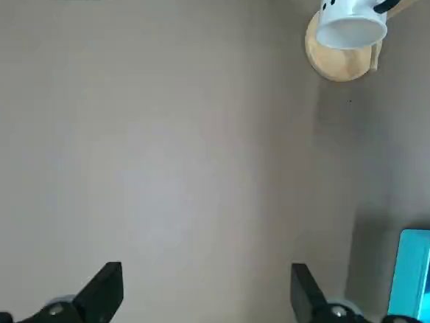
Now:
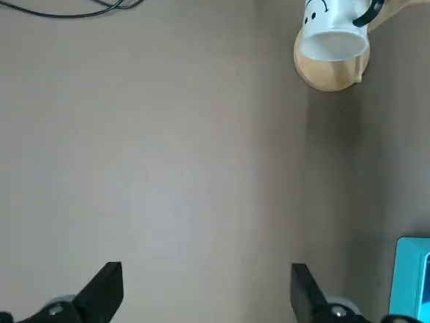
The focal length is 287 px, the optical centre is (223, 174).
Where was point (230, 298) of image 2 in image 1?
[234, 286]
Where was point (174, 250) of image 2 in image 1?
[178, 238]
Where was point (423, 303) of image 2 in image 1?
[426, 293]
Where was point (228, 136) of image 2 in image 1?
[236, 125]
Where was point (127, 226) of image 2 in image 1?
[131, 214]
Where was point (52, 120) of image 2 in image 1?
[56, 104]
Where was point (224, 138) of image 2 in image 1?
[231, 126]
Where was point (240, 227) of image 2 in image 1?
[245, 216]
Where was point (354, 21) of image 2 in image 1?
[375, 7]
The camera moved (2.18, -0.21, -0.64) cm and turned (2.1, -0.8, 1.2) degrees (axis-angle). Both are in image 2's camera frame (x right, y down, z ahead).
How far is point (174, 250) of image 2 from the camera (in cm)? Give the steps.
Same point in image 1: (178, 238)
Lens distortion: small
Corrected for the turn = (178, 238) rotated by (-2.1, 0.8, -1.2) degrees = (183, 250)
Parallax in x = 183 - 174 = 9 px, too small to triangulate
Estimated depth ≈ 62.8 cm
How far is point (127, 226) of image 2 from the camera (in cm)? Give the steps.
Same point in image 1: (131, 214)
Lens distortion: small
Corrected for the turn = (131, 214) rotated by (-2.1, 0.8, -1.2) degrees = (136, 226)
Parallax in x = 136 - 127 = 9 px, too small to triangulate
Estimated depth ≈ 62.0 cm
